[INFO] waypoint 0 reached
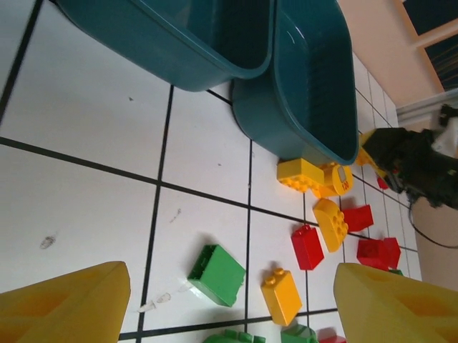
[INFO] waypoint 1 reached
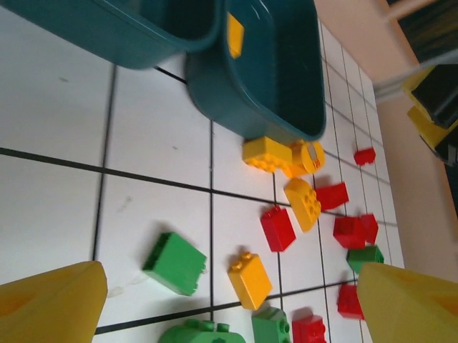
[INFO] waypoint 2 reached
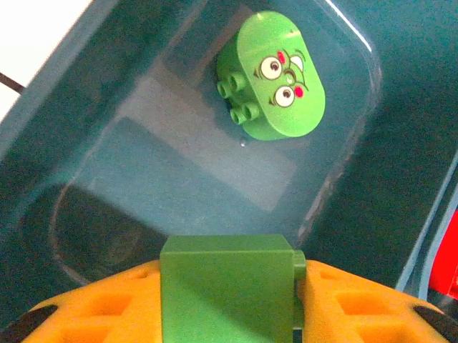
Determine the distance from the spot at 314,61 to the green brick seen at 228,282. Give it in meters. 0.156 m
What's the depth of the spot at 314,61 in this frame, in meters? 0.182 m
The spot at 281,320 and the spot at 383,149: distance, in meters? 0.138 m
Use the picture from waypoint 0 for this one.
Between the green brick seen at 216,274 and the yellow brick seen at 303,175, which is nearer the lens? The green brick
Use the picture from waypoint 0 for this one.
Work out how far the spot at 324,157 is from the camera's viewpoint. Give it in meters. 0.289 m
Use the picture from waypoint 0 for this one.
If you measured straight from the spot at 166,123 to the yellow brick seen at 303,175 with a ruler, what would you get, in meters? 0.153 m
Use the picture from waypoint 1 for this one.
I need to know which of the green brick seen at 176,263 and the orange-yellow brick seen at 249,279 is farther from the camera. The orange-yellow brick
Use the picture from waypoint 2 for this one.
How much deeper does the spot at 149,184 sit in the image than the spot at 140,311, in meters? 0.085 m
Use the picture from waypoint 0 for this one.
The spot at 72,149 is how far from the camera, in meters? 0.171 m
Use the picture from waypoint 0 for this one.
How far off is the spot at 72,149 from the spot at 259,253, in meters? 0.185 m
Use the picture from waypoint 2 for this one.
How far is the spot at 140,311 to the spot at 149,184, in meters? 0.091 m
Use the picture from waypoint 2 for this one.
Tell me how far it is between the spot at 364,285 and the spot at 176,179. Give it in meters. 0.106 m
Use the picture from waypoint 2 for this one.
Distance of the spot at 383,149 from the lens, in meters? 0.175 m
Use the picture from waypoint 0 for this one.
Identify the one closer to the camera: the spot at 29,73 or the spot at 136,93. The spot at 29,73
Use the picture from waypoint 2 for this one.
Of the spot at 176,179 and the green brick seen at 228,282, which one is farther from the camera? The spot at 176,179
